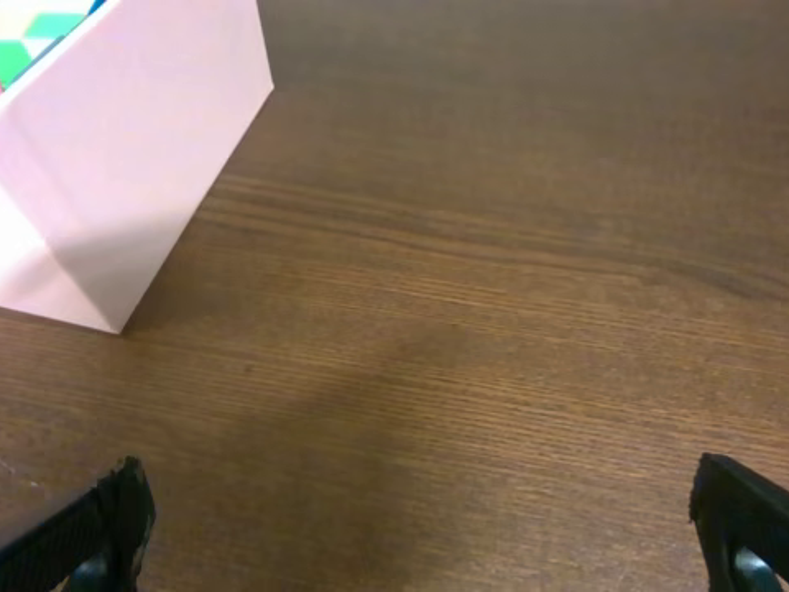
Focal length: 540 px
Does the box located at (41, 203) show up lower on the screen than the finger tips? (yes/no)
No.
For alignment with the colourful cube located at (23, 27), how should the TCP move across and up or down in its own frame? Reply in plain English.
To center the colourful cube located at (23, 27) on the tool axis, the gripper moves 7.7 inches to the left and 3.3 inches up.
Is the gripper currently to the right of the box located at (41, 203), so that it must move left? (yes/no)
Yes.
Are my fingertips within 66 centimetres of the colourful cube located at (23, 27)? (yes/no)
Yes.
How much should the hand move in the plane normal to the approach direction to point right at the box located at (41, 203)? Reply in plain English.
The alignment correction needed for the box located at (41, 203) in the end effector's frame is 4.7 inches to the left and 1.0 inches up.
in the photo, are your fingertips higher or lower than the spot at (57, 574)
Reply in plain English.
In the photo, the fingertips appear higher than the spot at (57, 574).
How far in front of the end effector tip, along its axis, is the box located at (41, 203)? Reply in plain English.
The box located at (41, 203) lies ahead of the gripper tips, along the gripper axis, by 3.8 inches.
